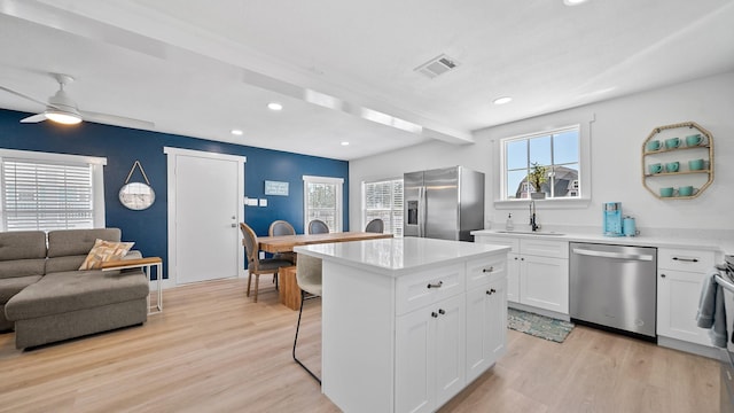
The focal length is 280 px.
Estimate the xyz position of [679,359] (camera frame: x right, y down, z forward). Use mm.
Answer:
(2466, 1208, 2244)

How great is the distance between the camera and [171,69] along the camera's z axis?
7.89 feet

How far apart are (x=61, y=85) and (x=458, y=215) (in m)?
4.31

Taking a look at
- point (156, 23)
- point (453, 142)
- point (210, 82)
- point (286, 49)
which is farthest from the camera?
point (453, 142)

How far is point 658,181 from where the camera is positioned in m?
2.81

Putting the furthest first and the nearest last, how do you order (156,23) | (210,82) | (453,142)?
1. (453,142)
2. (210,82)
3. (156,23)

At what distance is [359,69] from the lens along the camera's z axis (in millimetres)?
2447

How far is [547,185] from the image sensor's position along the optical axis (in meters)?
3.61

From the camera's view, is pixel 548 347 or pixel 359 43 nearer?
pixel 359 43

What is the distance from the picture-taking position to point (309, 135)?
14.9ft

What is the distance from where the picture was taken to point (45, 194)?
360 cm

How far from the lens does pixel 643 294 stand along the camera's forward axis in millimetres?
2506

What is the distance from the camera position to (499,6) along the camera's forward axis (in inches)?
67.0

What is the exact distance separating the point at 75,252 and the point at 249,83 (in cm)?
323

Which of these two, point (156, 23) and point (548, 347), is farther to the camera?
point (548, 347)

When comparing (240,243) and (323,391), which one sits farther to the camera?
(240,243)

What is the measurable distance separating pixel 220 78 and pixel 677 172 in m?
4.33

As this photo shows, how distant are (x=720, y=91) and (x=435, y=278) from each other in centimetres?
324

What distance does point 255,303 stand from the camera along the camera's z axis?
11.9ft

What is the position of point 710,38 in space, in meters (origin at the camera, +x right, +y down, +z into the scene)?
(2.43, -1.19, 2.01)

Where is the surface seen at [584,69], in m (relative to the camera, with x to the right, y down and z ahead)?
(1.86, -1.17, 2.44)

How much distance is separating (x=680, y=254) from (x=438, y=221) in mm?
2279

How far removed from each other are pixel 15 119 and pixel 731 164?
748cm
